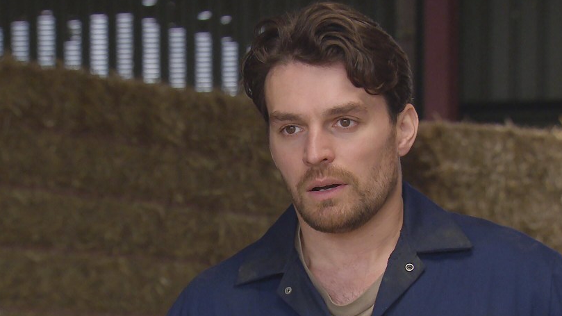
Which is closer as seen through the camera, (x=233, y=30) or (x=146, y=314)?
(x=146, y=314)

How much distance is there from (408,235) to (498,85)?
4.63m

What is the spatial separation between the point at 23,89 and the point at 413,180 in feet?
5.83

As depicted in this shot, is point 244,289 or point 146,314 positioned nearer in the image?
point 244,289

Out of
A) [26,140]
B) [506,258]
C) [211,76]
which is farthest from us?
[211,76]

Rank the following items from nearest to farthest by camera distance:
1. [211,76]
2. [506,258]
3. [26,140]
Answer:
[506,258] < [26,140] < [211,76]

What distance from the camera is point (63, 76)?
3474 mm

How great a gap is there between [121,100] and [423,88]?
11.1 feet

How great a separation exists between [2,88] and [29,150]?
0.88 ft

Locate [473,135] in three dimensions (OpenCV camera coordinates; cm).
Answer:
(89, -10, 390)

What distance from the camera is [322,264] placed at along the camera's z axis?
227cm

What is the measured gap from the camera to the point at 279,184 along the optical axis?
3.82 metres

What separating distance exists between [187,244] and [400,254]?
1.73 m

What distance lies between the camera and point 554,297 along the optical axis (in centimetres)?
198

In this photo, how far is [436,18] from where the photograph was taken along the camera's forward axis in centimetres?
638

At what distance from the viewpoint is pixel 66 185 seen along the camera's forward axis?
3.52 meters

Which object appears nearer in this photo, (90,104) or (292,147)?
(292,147)

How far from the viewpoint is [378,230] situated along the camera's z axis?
223 centimetres

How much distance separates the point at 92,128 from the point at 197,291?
146cm

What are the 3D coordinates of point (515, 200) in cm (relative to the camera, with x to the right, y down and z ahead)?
(109, 20, 389)

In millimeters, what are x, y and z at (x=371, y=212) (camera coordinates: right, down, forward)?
(230, 140, 2147)

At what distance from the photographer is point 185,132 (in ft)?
12.1

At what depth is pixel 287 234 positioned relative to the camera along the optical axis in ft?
7.73
